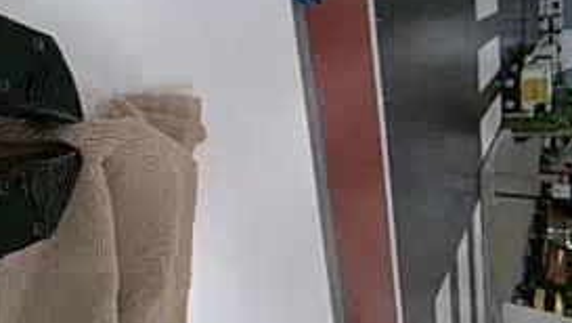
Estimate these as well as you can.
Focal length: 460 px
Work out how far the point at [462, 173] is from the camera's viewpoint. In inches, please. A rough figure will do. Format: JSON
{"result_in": 209}

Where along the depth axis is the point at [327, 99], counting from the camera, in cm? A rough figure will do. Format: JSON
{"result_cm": 241}

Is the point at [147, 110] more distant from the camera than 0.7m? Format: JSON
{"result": false}

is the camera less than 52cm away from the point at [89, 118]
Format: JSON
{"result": true}

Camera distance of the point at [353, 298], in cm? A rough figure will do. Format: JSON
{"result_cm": 278}

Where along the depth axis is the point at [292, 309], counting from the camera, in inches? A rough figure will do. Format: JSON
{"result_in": 20}

